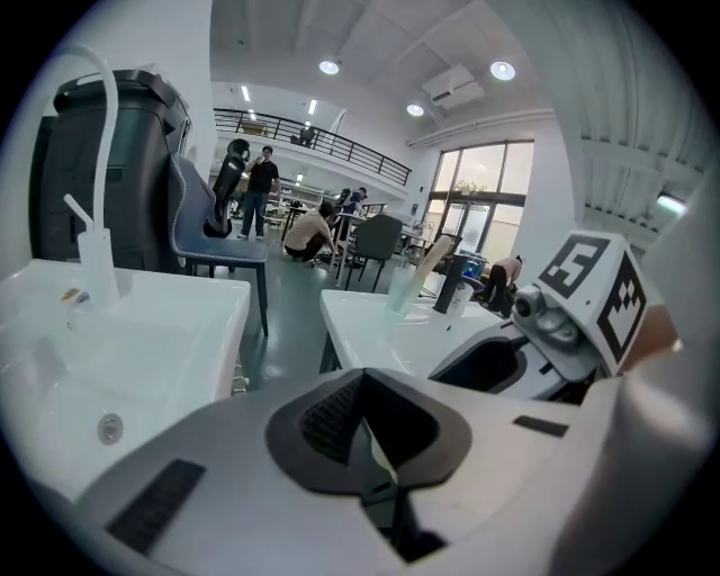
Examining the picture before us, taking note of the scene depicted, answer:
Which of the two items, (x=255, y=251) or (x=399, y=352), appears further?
(x=255, y=251)

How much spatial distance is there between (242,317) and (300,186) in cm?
542.0

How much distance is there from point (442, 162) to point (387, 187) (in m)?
2.052

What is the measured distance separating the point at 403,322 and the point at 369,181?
221.58 inches

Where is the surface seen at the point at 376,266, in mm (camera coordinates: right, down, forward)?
(280, -328, 2910)

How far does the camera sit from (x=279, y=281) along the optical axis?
144.0 cm

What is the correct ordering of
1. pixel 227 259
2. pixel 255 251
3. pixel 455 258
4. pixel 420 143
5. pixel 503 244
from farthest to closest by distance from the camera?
pixel 420 143 > pixel 503 244 > pixel 255 251 > pixel 227 259 > pixel 455 258

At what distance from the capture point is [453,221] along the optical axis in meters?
4.264

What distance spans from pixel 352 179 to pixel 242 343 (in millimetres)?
5344

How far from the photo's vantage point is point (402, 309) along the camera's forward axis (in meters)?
0.377

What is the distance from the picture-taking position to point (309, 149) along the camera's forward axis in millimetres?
3831

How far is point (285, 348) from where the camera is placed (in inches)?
30.21

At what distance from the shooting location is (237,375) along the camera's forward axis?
0.276m

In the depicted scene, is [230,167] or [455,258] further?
[230,167]

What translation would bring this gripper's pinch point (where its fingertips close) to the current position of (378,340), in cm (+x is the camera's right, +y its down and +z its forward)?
(2.2, 3.7, 15.7)

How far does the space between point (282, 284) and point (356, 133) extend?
17.300 ft

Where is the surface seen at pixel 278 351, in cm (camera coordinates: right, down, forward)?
(-38.8, 31.8, 73.1)

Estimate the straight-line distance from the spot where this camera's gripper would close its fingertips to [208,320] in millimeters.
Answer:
203

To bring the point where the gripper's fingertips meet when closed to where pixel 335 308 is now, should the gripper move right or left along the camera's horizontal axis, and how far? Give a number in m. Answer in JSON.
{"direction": "left", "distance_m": 0.055}

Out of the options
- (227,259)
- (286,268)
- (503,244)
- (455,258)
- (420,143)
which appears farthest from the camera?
(420,143)

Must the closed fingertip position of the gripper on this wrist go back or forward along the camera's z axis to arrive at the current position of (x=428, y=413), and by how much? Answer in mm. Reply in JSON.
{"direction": "back", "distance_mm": 58}

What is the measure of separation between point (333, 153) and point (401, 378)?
5.756 meters

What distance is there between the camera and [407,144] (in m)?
4.645

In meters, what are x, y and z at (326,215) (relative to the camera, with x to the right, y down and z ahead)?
(-0.451, -0.943, 2.179)

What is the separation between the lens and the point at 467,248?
3908mm

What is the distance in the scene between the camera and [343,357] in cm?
22.1

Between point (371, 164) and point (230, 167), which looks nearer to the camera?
point (230, 167)
